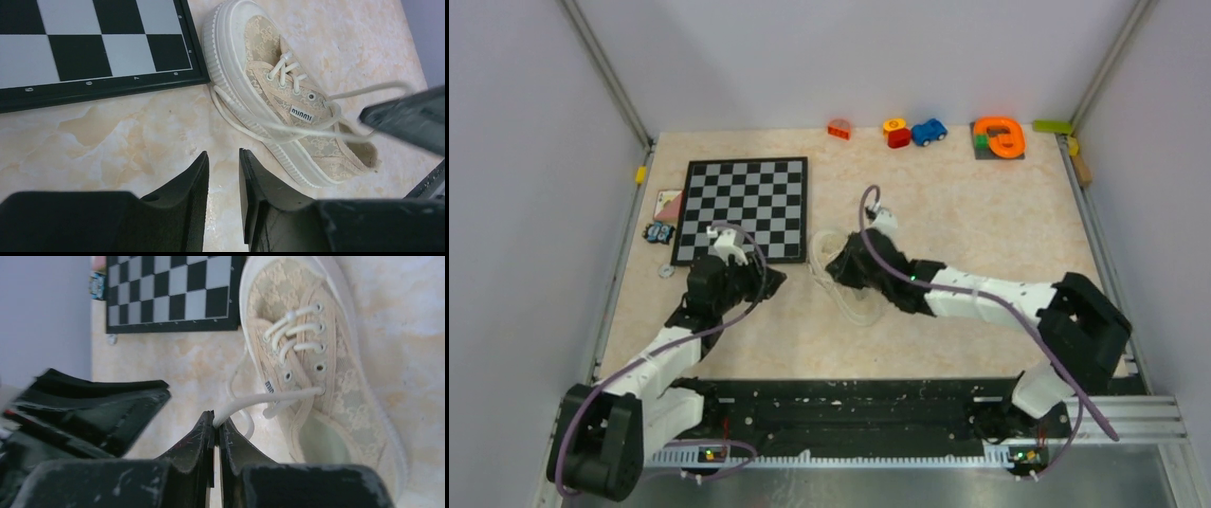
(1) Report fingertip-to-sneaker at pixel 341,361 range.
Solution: 3.8 inches.
